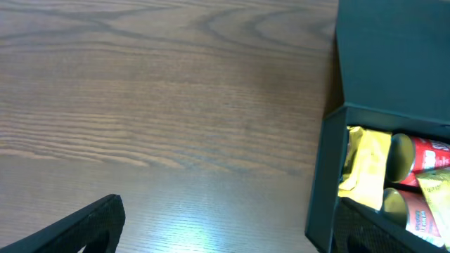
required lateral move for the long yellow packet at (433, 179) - Right
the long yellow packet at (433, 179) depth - 27.1 centimetres
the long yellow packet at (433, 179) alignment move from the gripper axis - Right by 24.9 centimetres / down by 10.4 centimetres
